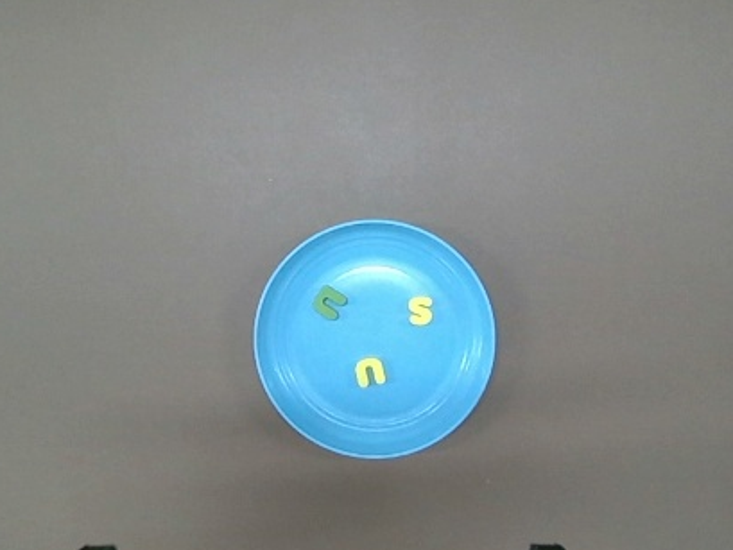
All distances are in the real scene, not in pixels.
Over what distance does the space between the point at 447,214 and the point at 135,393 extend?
0.308 m

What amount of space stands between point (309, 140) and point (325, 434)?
246mm

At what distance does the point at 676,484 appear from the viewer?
0.593m

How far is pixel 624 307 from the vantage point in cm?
58.7

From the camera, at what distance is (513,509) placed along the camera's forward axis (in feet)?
1.954

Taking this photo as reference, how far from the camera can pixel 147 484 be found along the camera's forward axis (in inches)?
23.61

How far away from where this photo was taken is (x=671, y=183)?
0.582 meters

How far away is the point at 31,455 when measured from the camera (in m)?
0.600

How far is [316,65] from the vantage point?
1.910ft

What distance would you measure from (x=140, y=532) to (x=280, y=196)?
1.048 feet

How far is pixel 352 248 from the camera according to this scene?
1.895 ft

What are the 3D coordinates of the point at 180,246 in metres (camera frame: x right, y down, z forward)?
(-0.158, -0.024, 0.591)

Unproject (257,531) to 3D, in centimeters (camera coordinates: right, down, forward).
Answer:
(-9.6, 22.5, 60.0)

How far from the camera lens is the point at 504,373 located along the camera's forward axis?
591 millimetres

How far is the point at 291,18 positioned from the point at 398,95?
0.358 feet

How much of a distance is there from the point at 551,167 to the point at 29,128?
0.440m

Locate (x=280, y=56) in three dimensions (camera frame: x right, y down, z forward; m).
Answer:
(-0.071, -0.181, 0.582)

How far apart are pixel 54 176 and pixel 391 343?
12.52 inches
